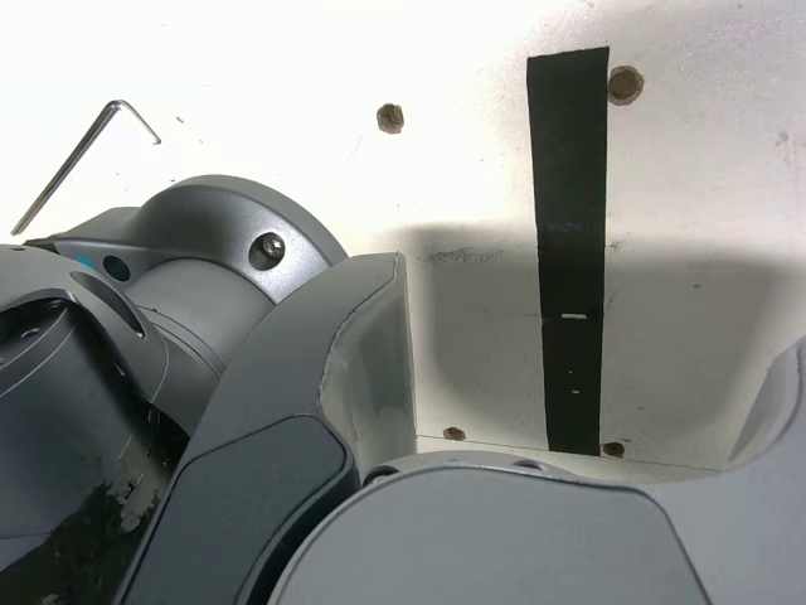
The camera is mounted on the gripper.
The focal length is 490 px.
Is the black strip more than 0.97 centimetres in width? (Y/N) Y.
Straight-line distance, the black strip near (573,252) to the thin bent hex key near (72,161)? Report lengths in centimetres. ~19.4 centimetres
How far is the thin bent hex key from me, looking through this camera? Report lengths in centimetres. Its depth is about 19.5 centimetres.
